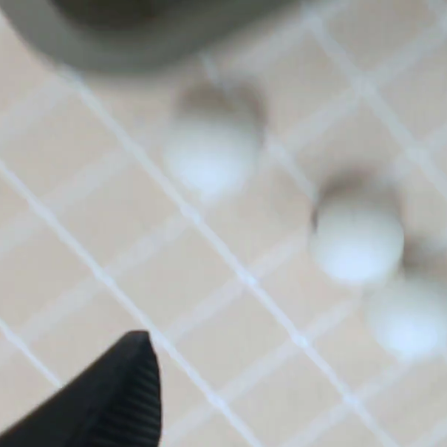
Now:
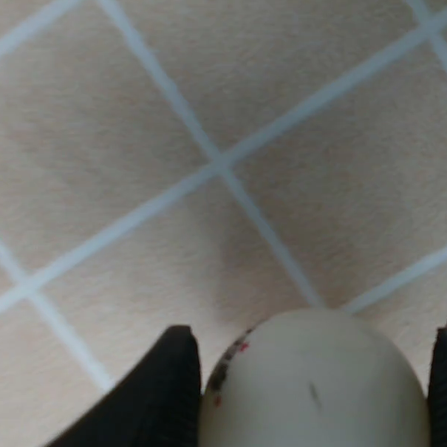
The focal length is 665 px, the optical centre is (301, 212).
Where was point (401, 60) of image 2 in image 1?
[358, 108]
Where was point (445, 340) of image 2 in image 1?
on the gripper
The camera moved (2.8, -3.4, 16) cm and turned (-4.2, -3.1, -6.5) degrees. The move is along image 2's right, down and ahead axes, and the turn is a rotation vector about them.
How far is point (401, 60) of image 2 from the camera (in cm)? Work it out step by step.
Same point in image 1: (358, 108)
Lens distortion: small
Without the rotation = (358, 108) rotated by (4.2, 3.1, 6.5) degrees = (410, 66)
Parallax in x = 410 - 401 = 9 px, too small to triangulate
Depth ≈ 12.6 cm
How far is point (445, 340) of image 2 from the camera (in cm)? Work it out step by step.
Same point in image 1: it moves with the camera, so can't triangulate
Depth ≈ 10.9 cm
